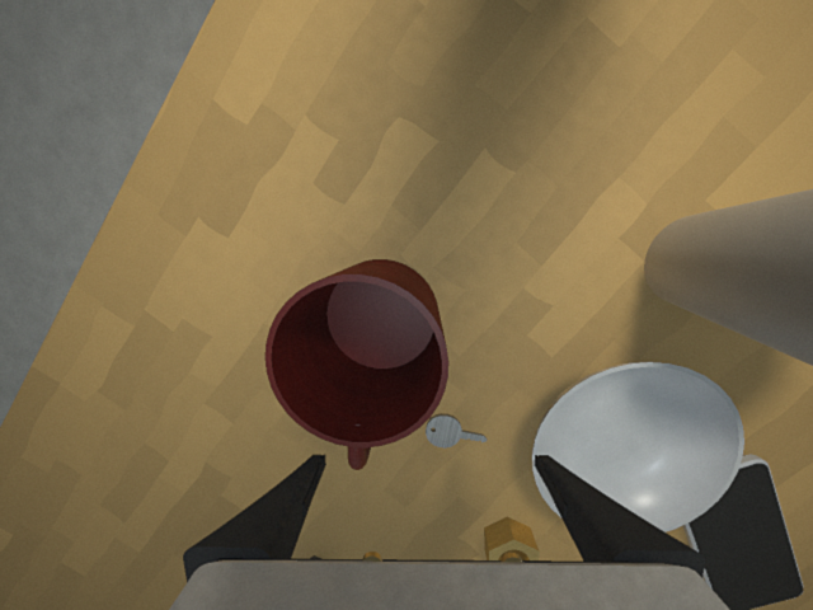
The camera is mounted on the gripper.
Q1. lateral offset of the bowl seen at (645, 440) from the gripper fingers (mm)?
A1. 169 to the right

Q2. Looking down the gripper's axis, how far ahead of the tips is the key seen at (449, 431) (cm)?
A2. 10

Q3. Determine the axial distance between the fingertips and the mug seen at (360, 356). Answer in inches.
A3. 4

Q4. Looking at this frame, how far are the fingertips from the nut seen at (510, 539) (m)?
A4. 0.18

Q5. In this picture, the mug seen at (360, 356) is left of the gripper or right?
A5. left

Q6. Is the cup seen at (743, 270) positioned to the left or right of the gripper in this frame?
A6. right

